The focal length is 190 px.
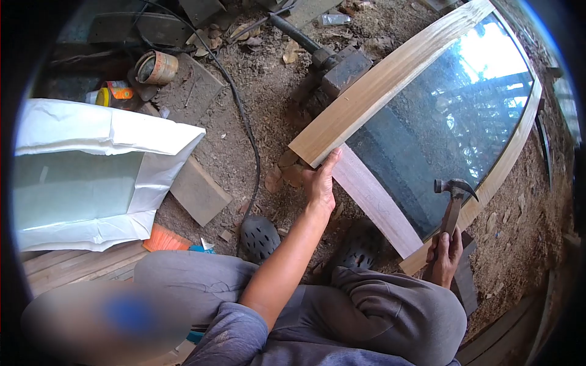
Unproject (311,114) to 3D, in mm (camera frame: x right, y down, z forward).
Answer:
(31, -205, 482)

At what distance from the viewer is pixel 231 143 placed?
20.33 inches

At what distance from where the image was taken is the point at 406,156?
0.377 metres

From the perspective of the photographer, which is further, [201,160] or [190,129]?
[201,160]

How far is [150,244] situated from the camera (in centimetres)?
56.2

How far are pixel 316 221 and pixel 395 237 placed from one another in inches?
8.82

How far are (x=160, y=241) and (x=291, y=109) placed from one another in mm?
700

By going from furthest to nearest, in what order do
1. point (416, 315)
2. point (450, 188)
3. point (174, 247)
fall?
point (174, 247) → point (450, 188) → point (416, 315)

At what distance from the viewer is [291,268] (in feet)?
1.054

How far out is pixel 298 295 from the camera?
0.417 meters

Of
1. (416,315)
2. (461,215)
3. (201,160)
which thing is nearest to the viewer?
(416,315)

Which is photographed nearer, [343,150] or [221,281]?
[221,281]

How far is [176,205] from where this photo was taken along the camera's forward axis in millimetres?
585

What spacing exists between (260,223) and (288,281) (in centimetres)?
23.8

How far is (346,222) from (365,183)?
0.570 feet

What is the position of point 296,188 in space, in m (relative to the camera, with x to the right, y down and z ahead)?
(-0.009, -0.005, 0.541)

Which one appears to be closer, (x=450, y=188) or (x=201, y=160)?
(x=450, y=188)

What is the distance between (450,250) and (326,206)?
28.2cm

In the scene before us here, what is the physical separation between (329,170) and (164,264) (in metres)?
0.360

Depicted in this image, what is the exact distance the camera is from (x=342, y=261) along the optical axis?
1.642 ft

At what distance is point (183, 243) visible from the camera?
60.4 centimetres

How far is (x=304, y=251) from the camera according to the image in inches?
13.26

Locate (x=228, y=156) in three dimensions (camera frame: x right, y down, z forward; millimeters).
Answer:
(-211, -100, 520)
